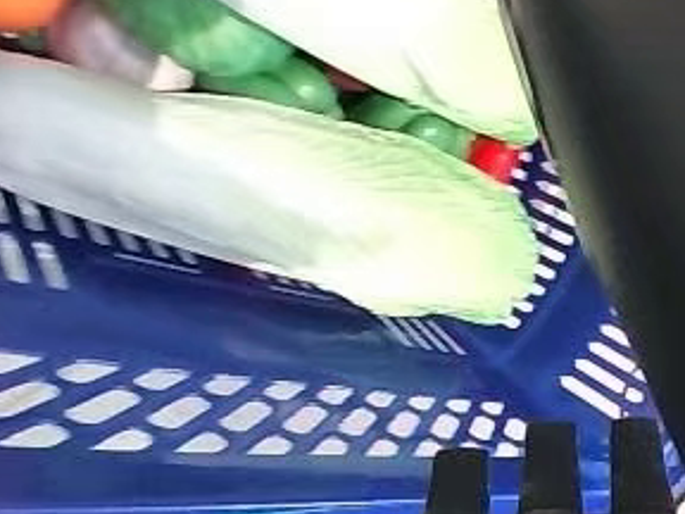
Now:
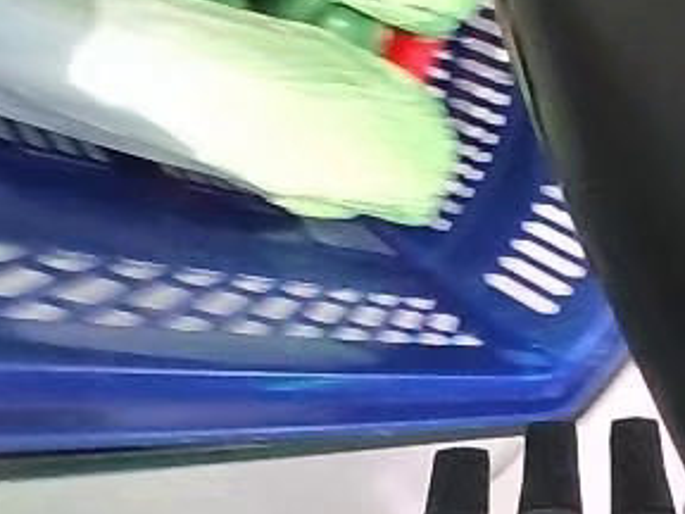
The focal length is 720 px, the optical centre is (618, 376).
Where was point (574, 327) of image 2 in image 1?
hidden
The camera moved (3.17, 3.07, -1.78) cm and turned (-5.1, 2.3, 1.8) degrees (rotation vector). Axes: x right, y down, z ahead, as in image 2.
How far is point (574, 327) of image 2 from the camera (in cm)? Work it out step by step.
Same point in image 1: hidden, so can't triangulate
Depth ~ 45.7 cm
